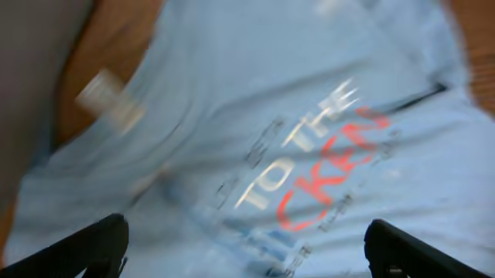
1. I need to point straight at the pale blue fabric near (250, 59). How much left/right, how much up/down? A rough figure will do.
Right: 0 centimetres, up: 4 centimetres.
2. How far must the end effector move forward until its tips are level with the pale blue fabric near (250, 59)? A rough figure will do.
Approximately 18 centimetres.
